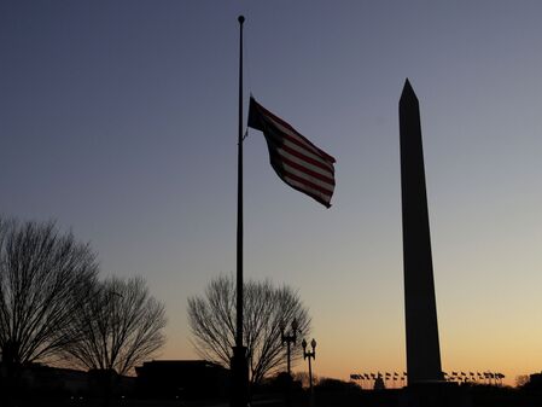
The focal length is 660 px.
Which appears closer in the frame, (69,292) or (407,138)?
(407,138)

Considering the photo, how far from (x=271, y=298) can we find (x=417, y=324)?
36280 mm

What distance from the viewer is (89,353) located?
48874 mm

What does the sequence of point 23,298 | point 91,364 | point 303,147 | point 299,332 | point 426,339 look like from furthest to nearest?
point 299,332
point 91,364
point 23,298
point 426,339
point 303,147

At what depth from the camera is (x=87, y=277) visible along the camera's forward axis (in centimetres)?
3637

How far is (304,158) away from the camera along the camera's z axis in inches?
691

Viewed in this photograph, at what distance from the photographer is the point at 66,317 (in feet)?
113

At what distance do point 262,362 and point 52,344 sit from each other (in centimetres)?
2411

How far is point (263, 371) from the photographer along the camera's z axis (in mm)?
56624

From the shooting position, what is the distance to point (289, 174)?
663 inches

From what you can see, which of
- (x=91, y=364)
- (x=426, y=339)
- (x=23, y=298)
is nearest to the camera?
(x=426, y=339)

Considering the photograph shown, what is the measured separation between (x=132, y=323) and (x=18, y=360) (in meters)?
19.1

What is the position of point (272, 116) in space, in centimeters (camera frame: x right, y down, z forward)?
(3, -223, 1686)

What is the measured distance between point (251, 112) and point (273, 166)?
153cm

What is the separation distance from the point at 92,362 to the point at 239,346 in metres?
39.8

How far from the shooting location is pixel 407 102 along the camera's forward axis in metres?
23.2

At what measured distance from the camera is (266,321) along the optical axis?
55.0m

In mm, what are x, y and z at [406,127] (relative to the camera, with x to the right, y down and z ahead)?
(4707, -2648, 22985)

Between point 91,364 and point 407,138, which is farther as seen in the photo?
point 91,364

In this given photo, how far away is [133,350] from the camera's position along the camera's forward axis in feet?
167

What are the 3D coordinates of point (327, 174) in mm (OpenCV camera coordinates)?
(1584, -809, 18393)

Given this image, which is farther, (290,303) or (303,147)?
(290,303)

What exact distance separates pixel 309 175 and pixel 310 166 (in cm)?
28
